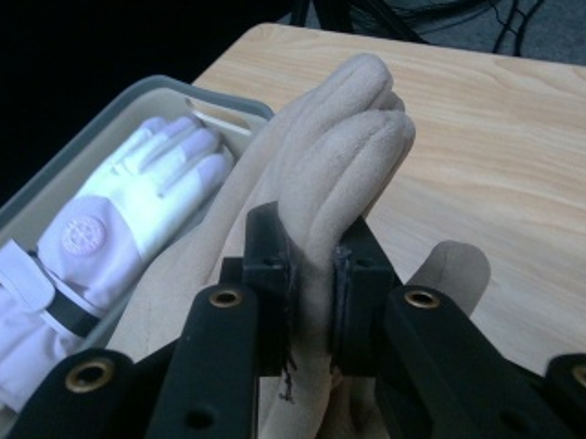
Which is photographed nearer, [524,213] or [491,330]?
[491,330]

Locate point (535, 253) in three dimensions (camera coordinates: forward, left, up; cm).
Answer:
(24.7, -14.3, -2.0)

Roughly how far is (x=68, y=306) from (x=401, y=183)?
25.0 centimetres

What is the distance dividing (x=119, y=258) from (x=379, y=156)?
0.22 m

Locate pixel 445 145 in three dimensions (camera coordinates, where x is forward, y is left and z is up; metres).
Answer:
(0.314, -0.116, 0.057)

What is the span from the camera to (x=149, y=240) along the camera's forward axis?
0.27 meters

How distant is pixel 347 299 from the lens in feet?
0.26

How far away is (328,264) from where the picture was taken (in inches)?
3.66

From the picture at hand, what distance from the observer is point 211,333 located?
63 millimetres

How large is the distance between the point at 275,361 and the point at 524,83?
33.1 cm

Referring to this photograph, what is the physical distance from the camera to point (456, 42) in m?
1.33

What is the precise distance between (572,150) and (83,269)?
1.106ft

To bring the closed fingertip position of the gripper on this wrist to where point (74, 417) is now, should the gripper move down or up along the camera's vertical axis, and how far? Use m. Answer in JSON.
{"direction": "down", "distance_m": 0.017}

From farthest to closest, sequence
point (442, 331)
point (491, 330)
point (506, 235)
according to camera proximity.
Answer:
1. point (506, 235)
2. point (491, 330)
3. point (442, 331)

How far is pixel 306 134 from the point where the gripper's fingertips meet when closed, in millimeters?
34

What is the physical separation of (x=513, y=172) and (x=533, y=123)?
0.05m

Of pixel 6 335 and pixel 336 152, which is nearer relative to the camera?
pixel 336 152

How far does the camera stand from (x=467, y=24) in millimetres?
1357

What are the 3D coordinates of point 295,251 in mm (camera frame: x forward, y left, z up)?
(95, 0, -8)

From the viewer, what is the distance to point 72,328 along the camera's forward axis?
24.3 cm

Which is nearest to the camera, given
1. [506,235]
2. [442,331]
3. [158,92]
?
[442,331]

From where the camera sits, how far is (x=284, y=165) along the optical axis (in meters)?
0.12

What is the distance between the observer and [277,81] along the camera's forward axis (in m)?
0.44

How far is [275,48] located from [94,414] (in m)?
0.49

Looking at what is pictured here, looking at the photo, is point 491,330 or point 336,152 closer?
point 336,152

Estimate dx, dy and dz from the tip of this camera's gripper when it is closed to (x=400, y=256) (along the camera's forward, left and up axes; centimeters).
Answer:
(16.0, -7.2, -1.7)

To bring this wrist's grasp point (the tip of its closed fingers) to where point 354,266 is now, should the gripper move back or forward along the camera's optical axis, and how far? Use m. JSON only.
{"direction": "back", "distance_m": 0.033}
